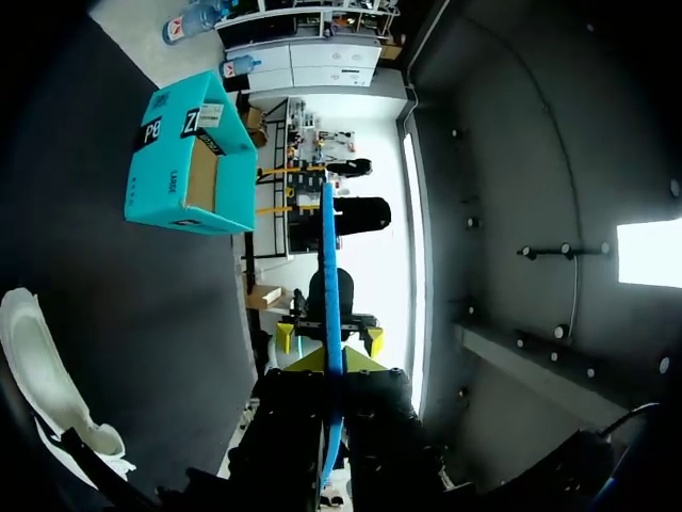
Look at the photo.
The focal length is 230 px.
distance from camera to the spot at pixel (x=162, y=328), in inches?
14.2 inches

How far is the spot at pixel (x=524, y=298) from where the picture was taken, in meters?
1.898 meters

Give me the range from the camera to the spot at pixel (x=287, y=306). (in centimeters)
274.3 centimeters

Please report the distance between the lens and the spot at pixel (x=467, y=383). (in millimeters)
2863 millimeters

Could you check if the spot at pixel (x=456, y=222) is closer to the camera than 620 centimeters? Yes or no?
Yes

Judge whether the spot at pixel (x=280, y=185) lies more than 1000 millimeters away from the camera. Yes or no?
Yes

